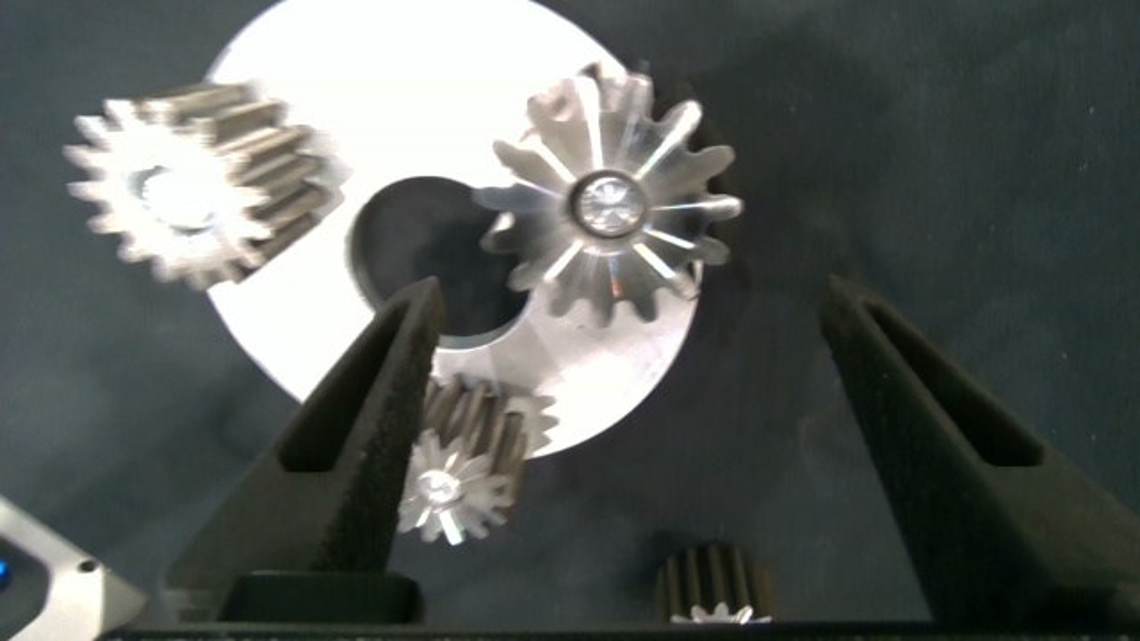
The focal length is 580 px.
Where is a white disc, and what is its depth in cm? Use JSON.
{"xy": [410, 77], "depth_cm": 13.1}
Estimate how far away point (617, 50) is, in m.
0.13
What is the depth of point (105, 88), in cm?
14.6
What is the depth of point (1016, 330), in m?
0.16
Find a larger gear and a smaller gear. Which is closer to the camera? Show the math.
Larger gear: at (203, 193), depth ≈ 11.8 cm
Smaller gear: at (481, 437), depth ≈ 16.2 cm
Comparison: 11.8 < 16.2
Answer: larger gear
